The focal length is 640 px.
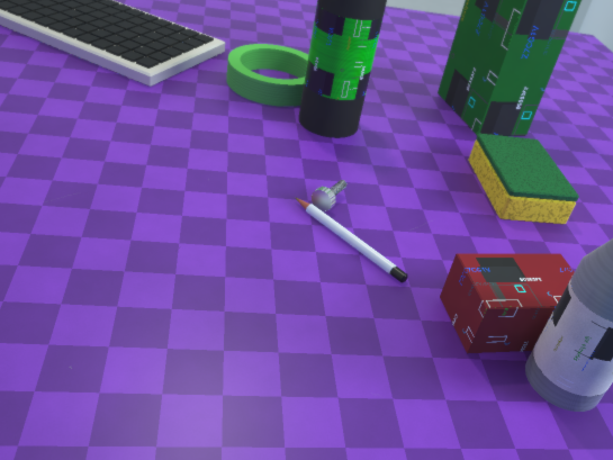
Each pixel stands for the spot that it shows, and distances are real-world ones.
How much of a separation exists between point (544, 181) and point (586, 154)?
6.32 inches

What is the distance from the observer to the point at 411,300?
1.452ft

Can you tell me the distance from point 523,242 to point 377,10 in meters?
0.231

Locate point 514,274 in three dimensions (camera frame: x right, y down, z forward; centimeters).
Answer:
(13.6, 2.9, 41.6)

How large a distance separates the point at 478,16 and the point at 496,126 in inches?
4.46

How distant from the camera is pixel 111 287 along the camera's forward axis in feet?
1.343

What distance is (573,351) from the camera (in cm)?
36.3

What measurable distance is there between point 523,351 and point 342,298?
0.409 feet

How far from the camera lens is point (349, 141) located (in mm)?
612

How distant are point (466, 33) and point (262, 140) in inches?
10.17

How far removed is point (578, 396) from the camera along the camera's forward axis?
0.377m

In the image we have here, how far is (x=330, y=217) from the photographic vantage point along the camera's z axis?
1.622 ft

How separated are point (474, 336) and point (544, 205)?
18.8cm

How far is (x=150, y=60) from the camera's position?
2.117ft

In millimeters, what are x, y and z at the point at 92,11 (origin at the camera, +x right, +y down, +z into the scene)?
(-239, -245, 725)

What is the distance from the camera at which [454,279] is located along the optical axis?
16.80 inches

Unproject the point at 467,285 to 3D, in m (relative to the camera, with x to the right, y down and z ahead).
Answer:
(0.104, 0.036, 0.410)

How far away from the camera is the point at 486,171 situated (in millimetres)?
573
